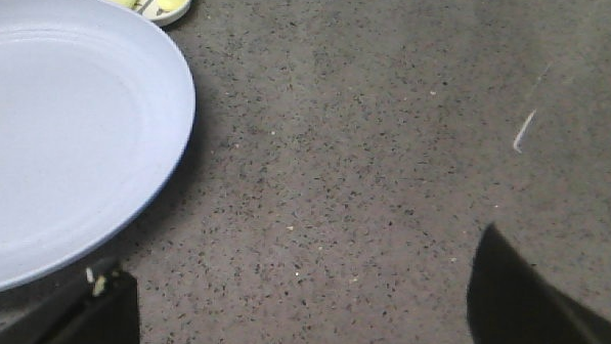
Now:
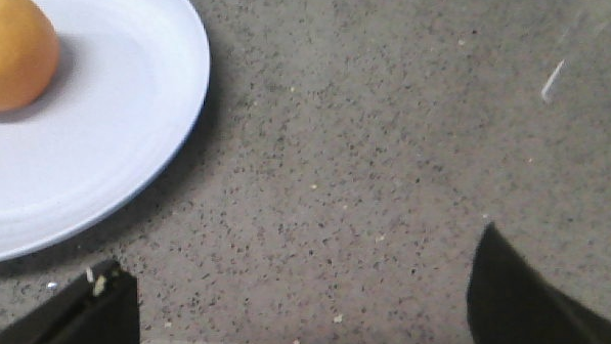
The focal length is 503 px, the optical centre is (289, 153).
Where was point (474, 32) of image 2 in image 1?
[444, 83]
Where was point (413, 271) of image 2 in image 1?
[385, 313]
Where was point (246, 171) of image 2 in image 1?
[225, 211]
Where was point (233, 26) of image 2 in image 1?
[219, 71]
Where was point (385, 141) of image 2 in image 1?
[360, 185]
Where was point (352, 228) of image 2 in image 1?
[327, 270]
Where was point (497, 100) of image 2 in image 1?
[466, 149]
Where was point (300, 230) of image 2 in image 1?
[276, 271]
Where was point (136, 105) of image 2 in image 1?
[120, 145]
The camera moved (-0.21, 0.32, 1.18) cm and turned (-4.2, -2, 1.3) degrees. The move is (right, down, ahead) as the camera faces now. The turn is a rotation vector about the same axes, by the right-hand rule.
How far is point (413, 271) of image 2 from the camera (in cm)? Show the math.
Same point in image 1: (385, 313)
Lens distortion: small
With the camera's turn undone = (385, 313) rotated by (4.2, 2, -1.3) degrees = (404, 272)
Parallax in x = 404 − 413 = -9 px, too small to triangulate
Depth by eye ≈ 25.3 cm
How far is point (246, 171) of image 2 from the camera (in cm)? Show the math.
Same point in image 1: (225, 211)
Lens distortion: small
With the camera's turn undone = (225, 211) rotated by (4.2, 2, -1.3) degrees = (244, 175)
Parallax in y = 175 − 171 = 4 px, too small to triangulate
Depth by eye ≈ 28.2 cm
